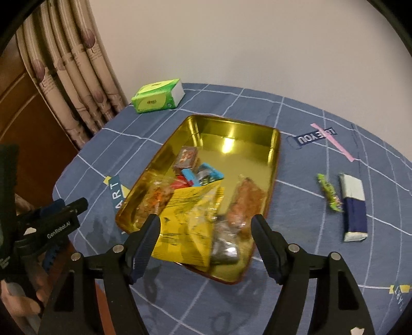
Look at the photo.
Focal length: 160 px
In terms of distance to the camera, which is greater: pixel column 94, row 120 or the small green candy located at column 330, row 192?
Answer:
pixel column 94, row 120
From the camera, how far is the blue tablecloth located at column 294, row 223 in cm? Just the number.
Answer:
19.3
How far is the blue tablecloth located at column 294, row 223 from the yellow snack bag located at column 192, row 227 in cm? Just the number.
Answer:
14.7
What is the depth value of pixel column 259, row 137 in cm? Just the number.
Answer:
26.8
